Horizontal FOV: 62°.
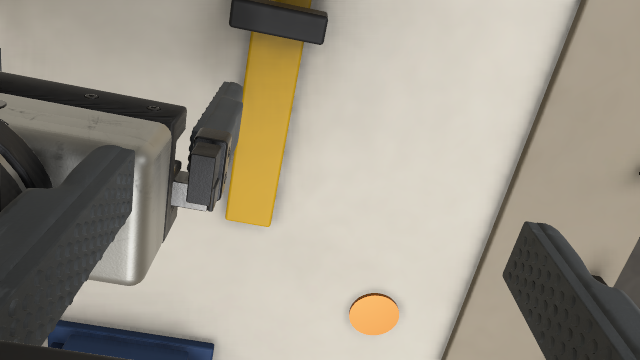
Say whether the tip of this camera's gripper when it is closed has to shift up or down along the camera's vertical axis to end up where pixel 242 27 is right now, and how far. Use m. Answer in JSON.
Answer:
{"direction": "up", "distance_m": 0.089}

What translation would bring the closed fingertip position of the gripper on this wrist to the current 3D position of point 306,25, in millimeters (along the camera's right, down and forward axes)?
(-10, -90, 118)

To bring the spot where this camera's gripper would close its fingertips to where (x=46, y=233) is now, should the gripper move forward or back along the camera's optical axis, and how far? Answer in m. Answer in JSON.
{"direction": "back", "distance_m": 0.050}

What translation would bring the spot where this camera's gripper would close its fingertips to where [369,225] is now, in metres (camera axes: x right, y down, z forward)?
(0.030, 0.020, 0.200)

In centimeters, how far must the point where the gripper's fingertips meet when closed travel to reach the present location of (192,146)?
7.8

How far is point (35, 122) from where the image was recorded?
14.9cm

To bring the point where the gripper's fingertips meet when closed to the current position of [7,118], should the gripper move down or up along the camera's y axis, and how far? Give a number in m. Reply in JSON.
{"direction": "up", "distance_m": 0.027}

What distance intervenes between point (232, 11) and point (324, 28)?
47 millimetres

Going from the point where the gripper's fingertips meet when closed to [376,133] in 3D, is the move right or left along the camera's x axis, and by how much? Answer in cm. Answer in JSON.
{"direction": "right", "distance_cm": 3.2}

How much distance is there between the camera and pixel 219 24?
297 mm

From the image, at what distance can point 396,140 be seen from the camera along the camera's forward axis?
1.072ft

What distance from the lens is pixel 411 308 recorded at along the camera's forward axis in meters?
0.382

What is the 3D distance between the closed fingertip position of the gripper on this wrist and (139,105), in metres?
0.078

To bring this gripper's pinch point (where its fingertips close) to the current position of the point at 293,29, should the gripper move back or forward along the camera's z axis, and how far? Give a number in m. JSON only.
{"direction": "forward", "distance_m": 0.119}

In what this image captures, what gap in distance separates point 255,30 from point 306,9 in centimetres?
3.0

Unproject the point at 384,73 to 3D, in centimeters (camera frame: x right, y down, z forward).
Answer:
(3.8, -6.2, 30.9)

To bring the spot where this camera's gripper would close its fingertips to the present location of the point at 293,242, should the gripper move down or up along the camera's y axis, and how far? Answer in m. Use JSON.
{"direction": "down", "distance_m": 0.032}

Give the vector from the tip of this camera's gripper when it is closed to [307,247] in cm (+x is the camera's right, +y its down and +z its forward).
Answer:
(-1.1, 3.6, 20.8)

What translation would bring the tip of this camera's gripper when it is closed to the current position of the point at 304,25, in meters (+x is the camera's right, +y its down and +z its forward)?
(-0.011, -0.090, 0.118)

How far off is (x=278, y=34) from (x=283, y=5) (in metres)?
0.016
